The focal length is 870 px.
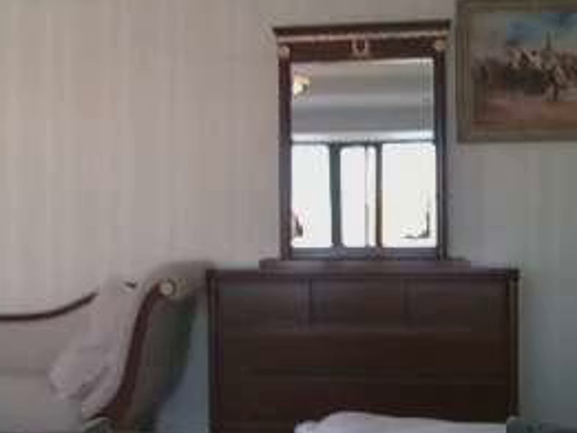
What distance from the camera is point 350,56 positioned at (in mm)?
3667

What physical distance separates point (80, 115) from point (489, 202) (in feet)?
5.920

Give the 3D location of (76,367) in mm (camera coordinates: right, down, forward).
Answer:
(-819, 585, 3321)

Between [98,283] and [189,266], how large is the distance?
0.778 m

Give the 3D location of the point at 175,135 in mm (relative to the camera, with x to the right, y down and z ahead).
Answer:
(-494, -349, 3794)

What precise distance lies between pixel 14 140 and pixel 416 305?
194.2 centimetres

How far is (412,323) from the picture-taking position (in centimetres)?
320.1

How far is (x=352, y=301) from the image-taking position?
3.227 metres

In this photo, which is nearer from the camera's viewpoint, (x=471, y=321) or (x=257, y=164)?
(x=471, y=321)

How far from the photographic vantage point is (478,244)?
364.7 centimetres

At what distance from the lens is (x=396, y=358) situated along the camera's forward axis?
3204mm

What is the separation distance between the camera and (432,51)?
11.918 ft

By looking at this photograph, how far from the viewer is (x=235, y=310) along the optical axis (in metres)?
3.276

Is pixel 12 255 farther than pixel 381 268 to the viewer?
Yes

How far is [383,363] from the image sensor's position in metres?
3.209

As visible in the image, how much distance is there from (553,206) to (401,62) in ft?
2.831

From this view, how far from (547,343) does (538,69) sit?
3.699 ft

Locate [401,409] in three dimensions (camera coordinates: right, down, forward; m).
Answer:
(0.410, 0.710, 3.191)

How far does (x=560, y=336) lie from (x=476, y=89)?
107.7cm

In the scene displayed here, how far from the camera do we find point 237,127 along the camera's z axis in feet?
12.354
